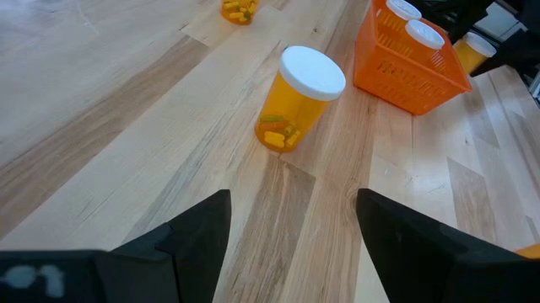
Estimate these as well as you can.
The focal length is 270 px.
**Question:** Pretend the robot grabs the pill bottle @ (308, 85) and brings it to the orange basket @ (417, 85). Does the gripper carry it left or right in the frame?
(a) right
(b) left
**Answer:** (a) right

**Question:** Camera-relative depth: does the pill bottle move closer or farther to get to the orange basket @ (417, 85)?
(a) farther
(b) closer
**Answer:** (a) farther

